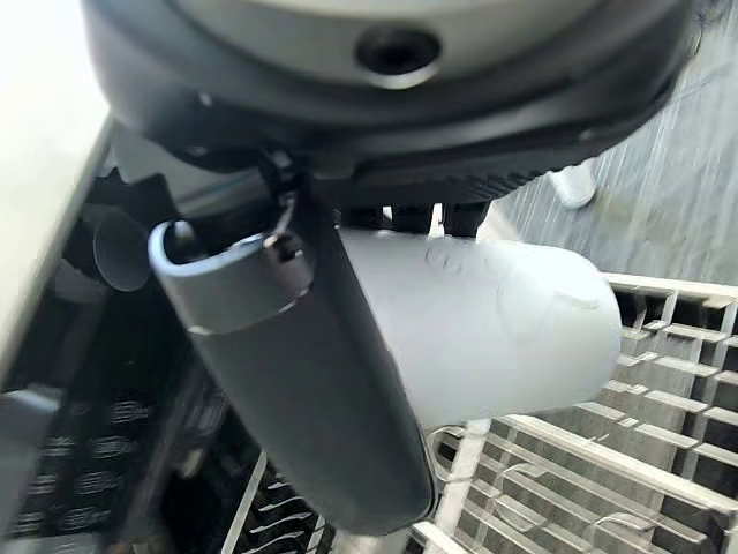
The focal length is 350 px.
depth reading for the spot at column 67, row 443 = 19.2 cm
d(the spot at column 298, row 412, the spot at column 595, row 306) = 10.5 cm
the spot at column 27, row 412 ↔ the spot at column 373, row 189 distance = 22.2 cm
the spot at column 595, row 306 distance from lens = 11.8 cm
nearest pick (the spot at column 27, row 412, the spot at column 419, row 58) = The spot at column 419, row 58
